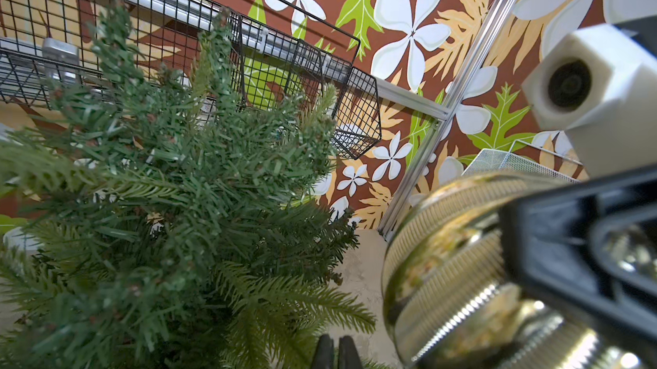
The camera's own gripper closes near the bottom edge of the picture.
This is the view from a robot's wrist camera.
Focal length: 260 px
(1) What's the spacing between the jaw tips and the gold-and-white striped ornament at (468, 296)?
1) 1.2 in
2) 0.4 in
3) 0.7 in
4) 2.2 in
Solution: 4
